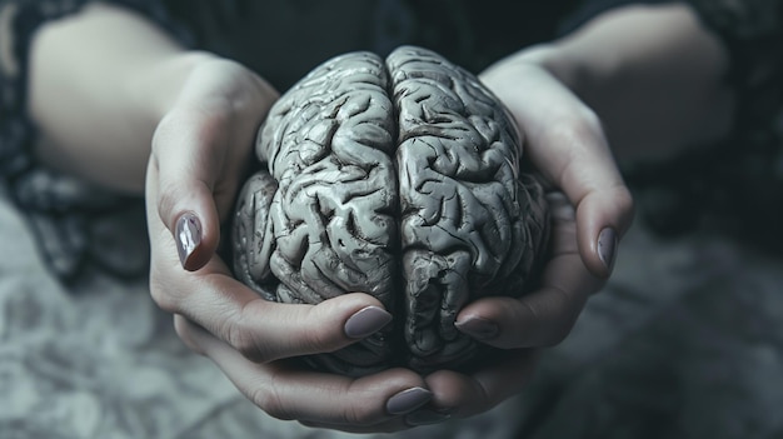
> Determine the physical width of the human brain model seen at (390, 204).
12.7 centimetres.
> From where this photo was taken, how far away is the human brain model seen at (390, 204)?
50.5 centimetres.
